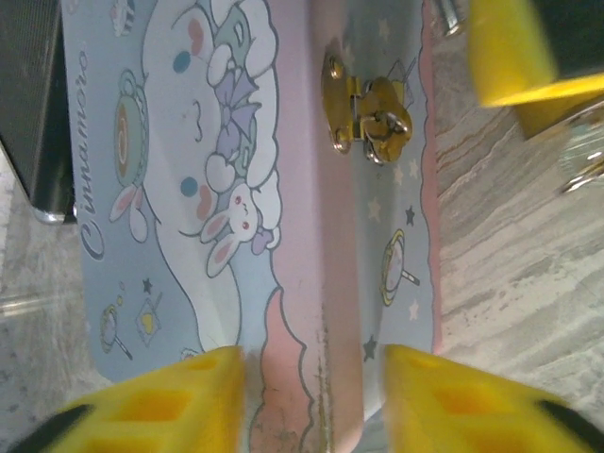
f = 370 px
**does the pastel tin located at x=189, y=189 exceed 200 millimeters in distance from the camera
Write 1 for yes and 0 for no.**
0

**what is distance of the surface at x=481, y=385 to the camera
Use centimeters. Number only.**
6.9

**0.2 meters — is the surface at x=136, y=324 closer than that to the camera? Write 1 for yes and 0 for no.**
1

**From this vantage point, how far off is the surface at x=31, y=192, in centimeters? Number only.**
21.8

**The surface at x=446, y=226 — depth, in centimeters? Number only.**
13.2

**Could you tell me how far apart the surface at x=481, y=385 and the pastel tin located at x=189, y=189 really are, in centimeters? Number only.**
7.7

